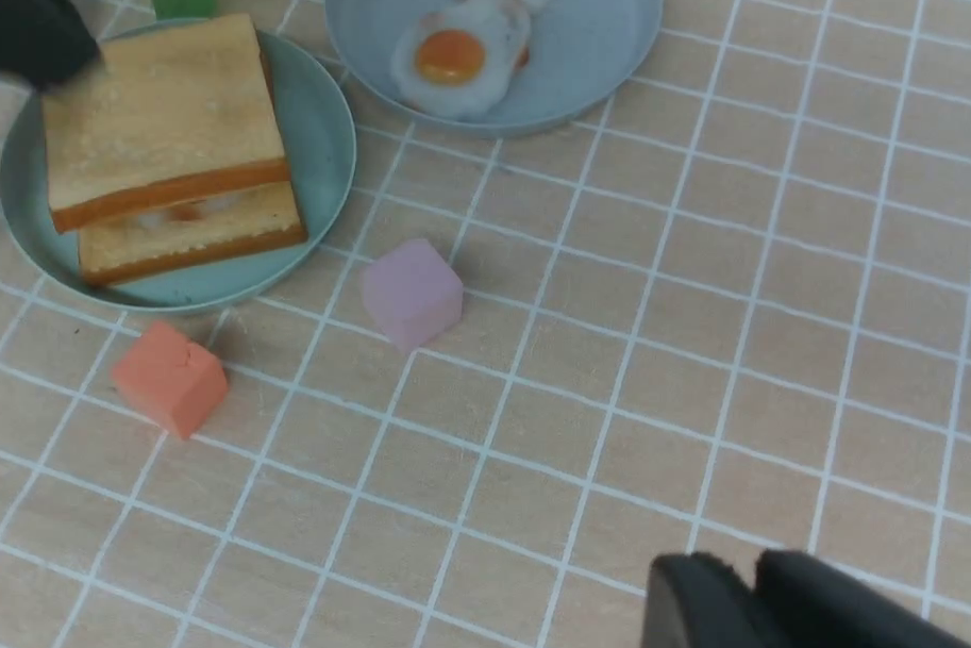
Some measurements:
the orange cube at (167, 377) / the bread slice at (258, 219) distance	4 inches
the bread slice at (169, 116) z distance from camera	19 inches
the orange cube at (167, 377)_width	2 inches
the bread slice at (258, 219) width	1 inch
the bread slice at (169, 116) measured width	4 inches
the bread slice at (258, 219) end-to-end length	4 inches
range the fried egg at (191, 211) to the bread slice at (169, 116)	2 inches
